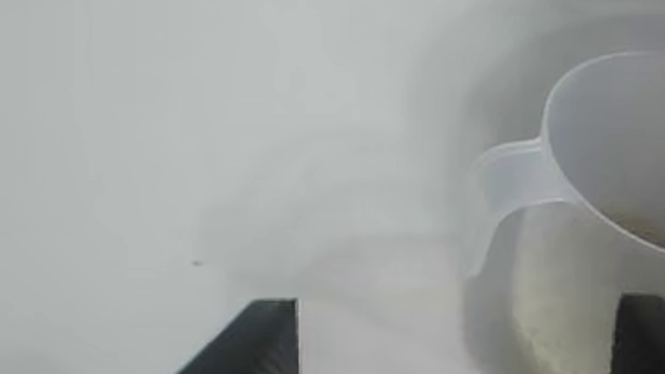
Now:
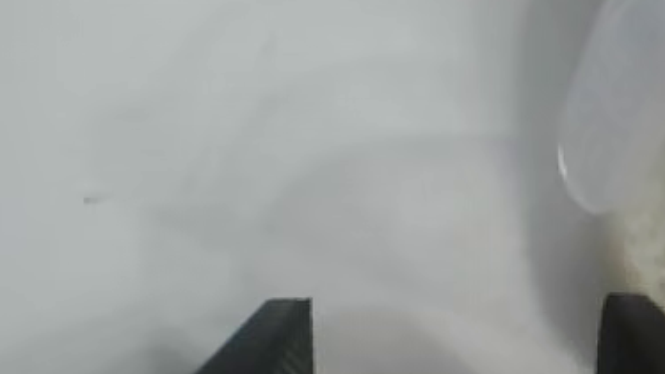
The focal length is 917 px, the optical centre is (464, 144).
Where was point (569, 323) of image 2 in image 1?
[480, 353]
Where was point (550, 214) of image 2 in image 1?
[477, 286]
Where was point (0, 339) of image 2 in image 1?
[143, 339]
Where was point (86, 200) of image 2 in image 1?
[192, 262]
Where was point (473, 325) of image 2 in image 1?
[419, 350]
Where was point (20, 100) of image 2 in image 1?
[155, 201]
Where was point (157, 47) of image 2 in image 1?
[238, 169]
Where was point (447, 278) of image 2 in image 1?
[406, 321]
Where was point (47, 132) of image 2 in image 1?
[170, 221]
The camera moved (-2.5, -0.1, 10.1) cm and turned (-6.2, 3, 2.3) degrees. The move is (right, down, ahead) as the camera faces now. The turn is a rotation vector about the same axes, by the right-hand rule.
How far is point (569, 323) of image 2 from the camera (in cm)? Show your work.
Same point in image 1: (480, 353)
Lens distortion: small
Corrected for the turn = (480, 353) rotated by (6.2, -3, -2.3) degrees = (438, 251)
Shift in x = 438 − 569 = -131 px
Pixels from centre = 438 − 464 = -26 px
Depth = (focal length × move right − pixels from centre × move ahead) / shift = (917 × (-2.5) − (-26) × 10.1) / (-131) = (-2292.5 − (-262.6)) / (-131) = -2029.9 / (-131) = 15.5 cm
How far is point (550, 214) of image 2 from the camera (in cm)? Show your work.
Same point in image 1: (477, 286)
Lens distortion: small
Corrected for the turn = (477, 286) rotated by (6.2, -3, -2.3) degrees = (433, 186)
Shift in x = 433 − 550 = -117 px
Pixels from centre = 433 − 464 = -31 px
Depth = (focal length × move right − pixels from centre × move ahead) / shift = (917 × (-2.5) − (-31) × 10.1) / (-117) = (-2292.5 − (-313.1)) / (-117) = -1979.4 / (-117) = 16.9 cm
